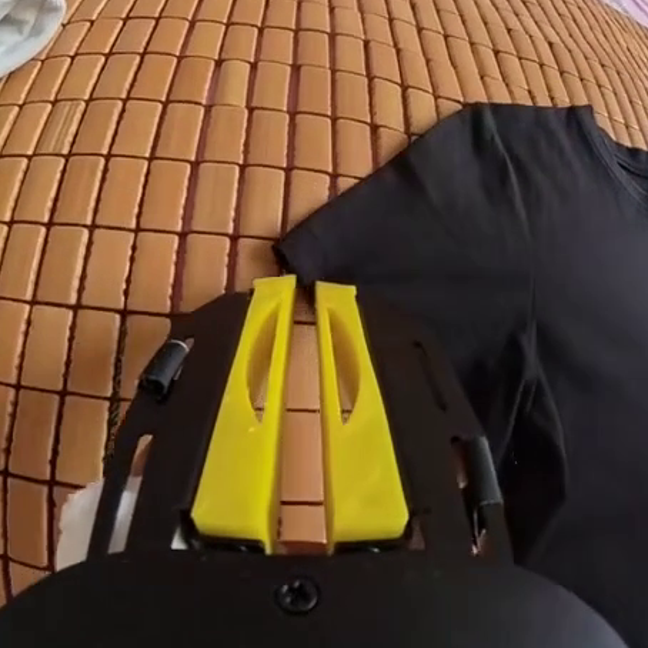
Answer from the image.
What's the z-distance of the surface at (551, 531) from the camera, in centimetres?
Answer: Approx. 18.3 centimetres.
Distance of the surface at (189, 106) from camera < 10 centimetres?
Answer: No.
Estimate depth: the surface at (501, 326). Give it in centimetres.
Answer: Approx. 20.5 centimetres.
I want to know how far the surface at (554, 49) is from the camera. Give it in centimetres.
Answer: Approx. 29.2 centimetres.
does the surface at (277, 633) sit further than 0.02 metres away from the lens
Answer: Yes.
